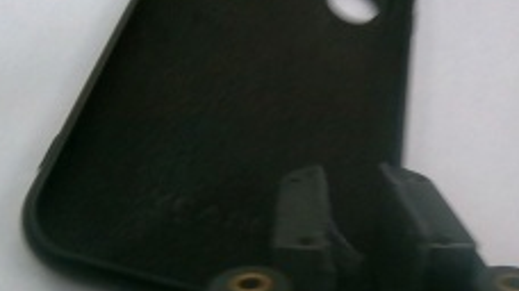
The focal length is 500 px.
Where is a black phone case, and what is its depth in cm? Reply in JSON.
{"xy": [244, 89], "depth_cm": 13.3}
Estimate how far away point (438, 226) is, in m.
0.079
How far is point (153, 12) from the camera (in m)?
0.136
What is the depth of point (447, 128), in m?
0.155
